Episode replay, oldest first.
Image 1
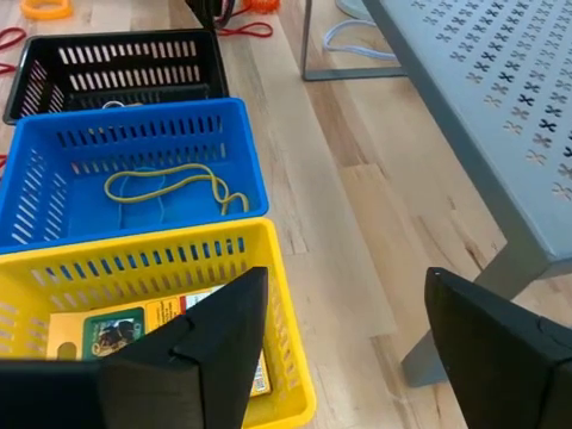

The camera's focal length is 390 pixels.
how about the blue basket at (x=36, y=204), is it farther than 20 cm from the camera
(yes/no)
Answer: Yes
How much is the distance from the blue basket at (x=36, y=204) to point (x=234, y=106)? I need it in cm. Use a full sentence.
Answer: As the crow flies, the blue basket at (x=36, y=204) to point (x=234, y=106) is 14.7 cm.
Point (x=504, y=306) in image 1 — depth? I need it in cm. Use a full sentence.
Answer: The image puts point (x=504, y=306) in image 1 at a depth of 7.5 cm.
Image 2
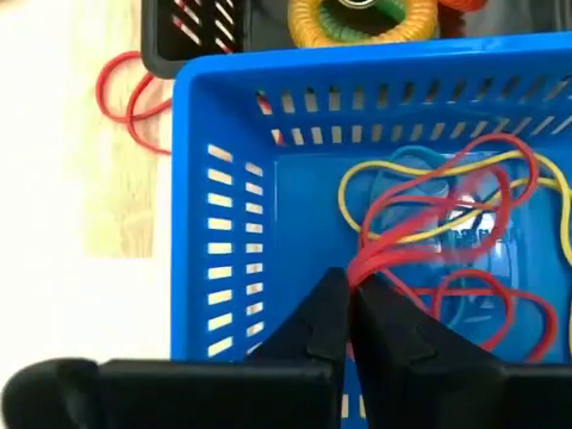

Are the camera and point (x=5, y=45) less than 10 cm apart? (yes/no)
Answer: No
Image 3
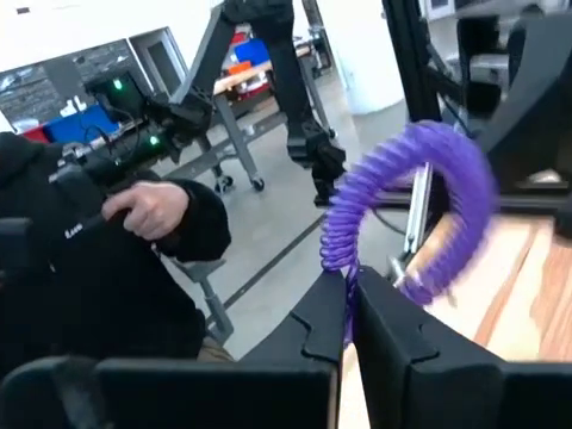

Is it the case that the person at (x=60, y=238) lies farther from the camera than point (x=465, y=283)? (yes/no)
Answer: Yes
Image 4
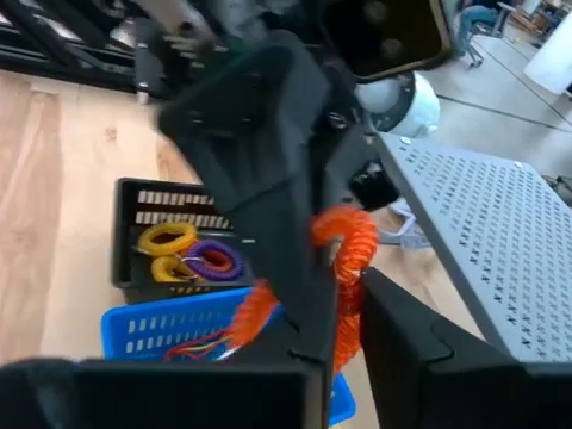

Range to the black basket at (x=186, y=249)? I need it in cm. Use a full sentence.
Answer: The distance from the camera to the black basket at (x=186, y=249) is 35.3 cm.
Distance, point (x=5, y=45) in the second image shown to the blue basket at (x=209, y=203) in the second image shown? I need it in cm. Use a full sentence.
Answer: The straight-line distance between point (x=5, y=45) in the second image shown and the blue basket at (x=209, y=203) in the second image shown is 14.6 cm.
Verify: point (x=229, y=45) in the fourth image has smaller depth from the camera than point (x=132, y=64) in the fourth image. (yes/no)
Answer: Yes
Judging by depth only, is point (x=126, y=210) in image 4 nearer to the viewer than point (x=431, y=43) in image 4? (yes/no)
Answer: No
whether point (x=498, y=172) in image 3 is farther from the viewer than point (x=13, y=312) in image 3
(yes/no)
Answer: No
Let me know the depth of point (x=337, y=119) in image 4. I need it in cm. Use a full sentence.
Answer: Looking through the camera, point (x=337, y=119) in image 4 is about 15.8 cm away.
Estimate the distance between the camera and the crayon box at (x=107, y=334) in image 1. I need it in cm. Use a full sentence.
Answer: From where the picture was taken, the crayon box at (x=107, y=334) in image 1 is about 22.9 cm away.
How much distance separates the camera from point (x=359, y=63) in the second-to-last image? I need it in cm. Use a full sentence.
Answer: Measured from the camera, point (x=359, y=63) in the second-to-last image is 382.0 cm away.
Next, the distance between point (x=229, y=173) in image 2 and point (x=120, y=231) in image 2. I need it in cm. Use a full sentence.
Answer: The Euclidean distance from point (x=229, y=173) in image 2 to point (x=120, y=231) in image 2 measures 7.0 cm.
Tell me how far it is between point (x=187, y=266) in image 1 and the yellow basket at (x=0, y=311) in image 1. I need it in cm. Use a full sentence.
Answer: A string stretched from point (x=187, y=266) in image 1 to the yellow basket at (x=0, y=311) in image 1 would measure 9.4 cm.
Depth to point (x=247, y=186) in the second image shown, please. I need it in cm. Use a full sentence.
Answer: The estimated depth of point (x=247, y=186) in the second image shown from the camera is 13.0 cm.
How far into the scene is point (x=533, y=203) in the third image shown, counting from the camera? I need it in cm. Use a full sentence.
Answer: Point (x=533, y=203) in the third image shown appears at a camera distance of 52.5 cm.
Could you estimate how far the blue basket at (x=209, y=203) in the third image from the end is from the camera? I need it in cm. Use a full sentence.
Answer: The blue basket at (x=209, y=203) in the third image from the end appears at a camera distance of 10.8 cm.
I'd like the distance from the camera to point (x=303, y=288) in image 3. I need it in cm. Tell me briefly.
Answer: The depth of point (x=303, y=288) in image 3 is 202.9 cm.
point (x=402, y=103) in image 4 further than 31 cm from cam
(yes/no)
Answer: Yes
